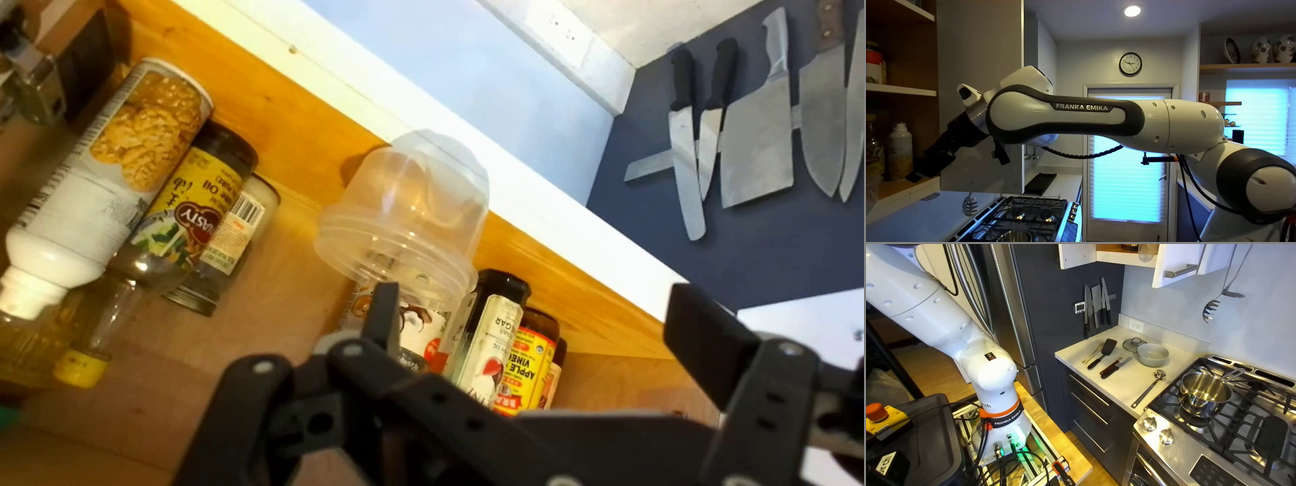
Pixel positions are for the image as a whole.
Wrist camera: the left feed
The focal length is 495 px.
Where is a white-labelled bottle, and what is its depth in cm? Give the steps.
Position in the image: (489, 345)
Edge pixels: (464, 327), (511, 345)
Size in pixels = √((511 − 464)² + (345 − 327)²) = 50 px
True size ≈ 4.6 cm
Depth = focal length × true size / size in pixels = 495 × 4.6 / 50 = 45.5 cm
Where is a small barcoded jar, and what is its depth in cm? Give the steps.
Position in the image: (237, 236)
Edge pixels: (186, 306), (273, 187)
Size in pixels = √((273 − 186)² + (306 − 187)²) = 147 px
True size ≈ 14.0 cm
Depth = focal length × true size / size in pixels = 495 × 14.0 / 147 = 47.1 cm
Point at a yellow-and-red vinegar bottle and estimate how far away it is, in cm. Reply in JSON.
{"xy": [523, 371], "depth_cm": 50.8}
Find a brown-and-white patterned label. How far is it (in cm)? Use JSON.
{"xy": [433, 338], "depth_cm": 48.2}
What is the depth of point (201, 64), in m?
0.335
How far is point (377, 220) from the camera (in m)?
0.295
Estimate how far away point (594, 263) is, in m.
0.401
